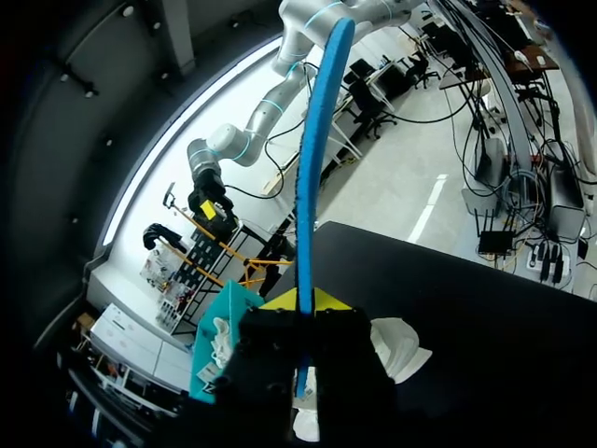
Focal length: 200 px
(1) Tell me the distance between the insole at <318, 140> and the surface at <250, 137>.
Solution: Approximately 0.65 metres
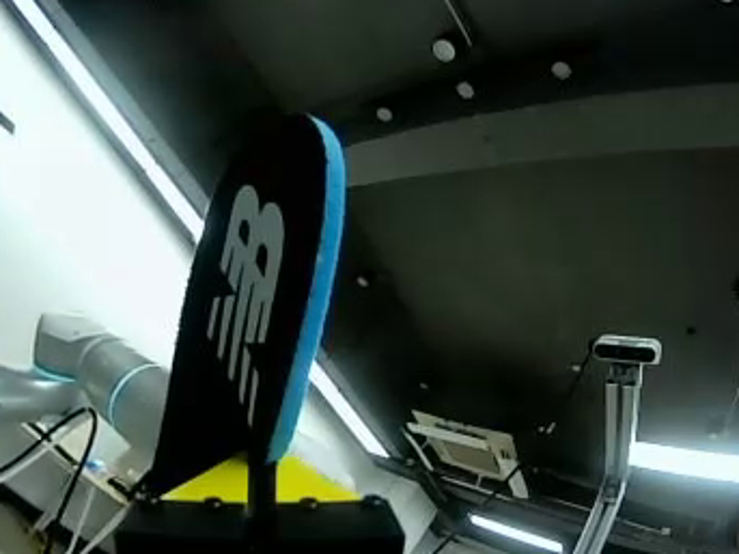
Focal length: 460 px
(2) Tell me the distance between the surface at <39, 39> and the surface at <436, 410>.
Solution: Approximately 4.81 metres
